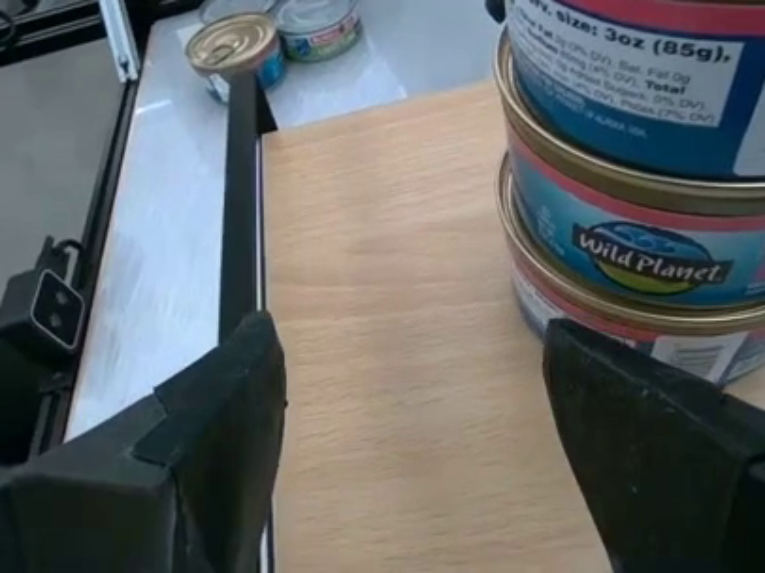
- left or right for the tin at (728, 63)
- right
